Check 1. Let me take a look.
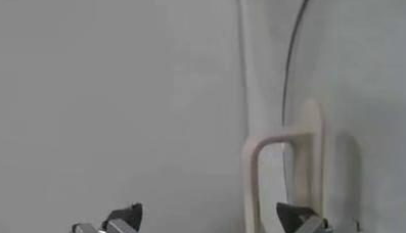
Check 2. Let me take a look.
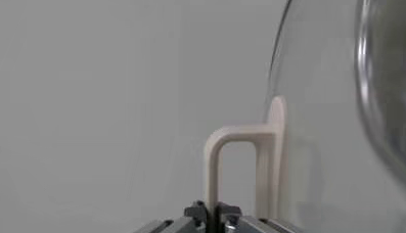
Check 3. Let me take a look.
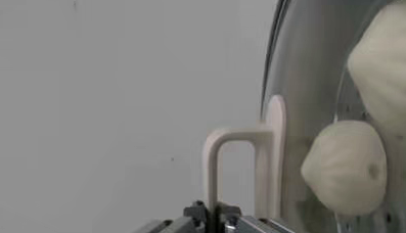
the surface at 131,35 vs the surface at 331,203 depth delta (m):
0.220
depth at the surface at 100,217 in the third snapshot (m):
0.517
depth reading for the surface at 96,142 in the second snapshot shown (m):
0.534
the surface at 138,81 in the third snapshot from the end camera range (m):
0.589
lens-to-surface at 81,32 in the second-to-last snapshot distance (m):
0.502
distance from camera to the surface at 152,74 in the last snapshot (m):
0.493
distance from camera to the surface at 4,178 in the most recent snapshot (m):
0.510
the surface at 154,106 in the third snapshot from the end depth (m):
0.598
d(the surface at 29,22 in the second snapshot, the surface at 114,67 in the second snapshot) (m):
0.144
